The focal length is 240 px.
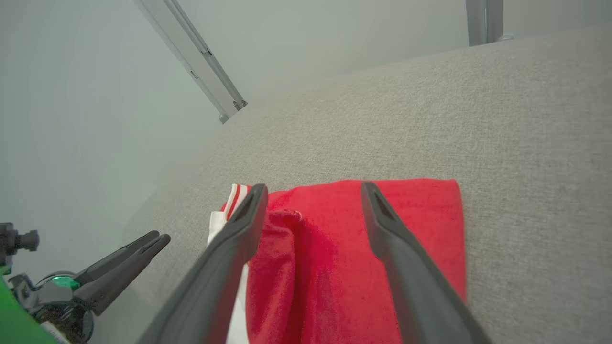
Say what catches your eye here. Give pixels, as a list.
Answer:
- garment [335, 267]

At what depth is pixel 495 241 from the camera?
0.134 m

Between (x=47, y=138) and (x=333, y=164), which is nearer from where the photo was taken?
(x=333, y=164)

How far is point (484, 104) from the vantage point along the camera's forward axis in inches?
8.26

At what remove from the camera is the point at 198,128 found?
1.039 m

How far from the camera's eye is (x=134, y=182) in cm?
84.9

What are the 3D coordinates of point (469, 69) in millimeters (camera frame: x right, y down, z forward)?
(189, -117, 265)

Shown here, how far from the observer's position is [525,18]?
0.487 meters

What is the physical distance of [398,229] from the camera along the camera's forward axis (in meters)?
0.080

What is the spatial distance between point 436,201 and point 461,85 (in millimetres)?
162

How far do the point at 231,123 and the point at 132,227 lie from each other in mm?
285

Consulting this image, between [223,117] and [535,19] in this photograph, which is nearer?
[535,19]

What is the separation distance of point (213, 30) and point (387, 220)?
43.38 inches

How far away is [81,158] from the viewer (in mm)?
725

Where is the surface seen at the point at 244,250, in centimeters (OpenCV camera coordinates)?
(-2.0, 2.7, 7.9)

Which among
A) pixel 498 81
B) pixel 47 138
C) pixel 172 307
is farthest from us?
pixel 47 138

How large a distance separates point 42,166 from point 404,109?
94.5 cm

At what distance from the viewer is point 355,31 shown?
679 millimetres
